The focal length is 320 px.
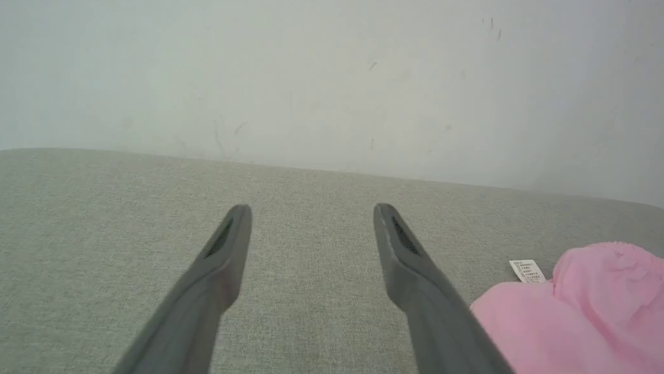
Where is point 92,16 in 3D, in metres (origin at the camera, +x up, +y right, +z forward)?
(0.239, -0.337, 0.410)

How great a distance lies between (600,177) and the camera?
2.079 feet

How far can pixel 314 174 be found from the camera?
0.40m

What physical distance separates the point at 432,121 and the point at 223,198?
0.38 metres

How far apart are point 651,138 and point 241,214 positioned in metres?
0.81

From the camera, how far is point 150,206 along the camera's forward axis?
29.4 cm

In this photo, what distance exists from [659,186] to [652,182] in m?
0.03

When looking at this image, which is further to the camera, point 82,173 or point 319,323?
point 82,173

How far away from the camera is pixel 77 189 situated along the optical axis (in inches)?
11.96

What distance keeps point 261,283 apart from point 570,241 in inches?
12.91

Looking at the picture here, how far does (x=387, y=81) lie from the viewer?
19.40 inches

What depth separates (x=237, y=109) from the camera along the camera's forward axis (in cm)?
50.3

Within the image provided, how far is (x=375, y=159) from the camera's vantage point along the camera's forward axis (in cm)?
57.4

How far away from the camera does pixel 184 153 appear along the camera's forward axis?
0.54 metres

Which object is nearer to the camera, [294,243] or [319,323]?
[319,323]

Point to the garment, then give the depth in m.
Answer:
[614,323], 0.211 m

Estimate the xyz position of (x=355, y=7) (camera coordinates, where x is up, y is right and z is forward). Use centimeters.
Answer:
(25.2, 3.1, 42.8)
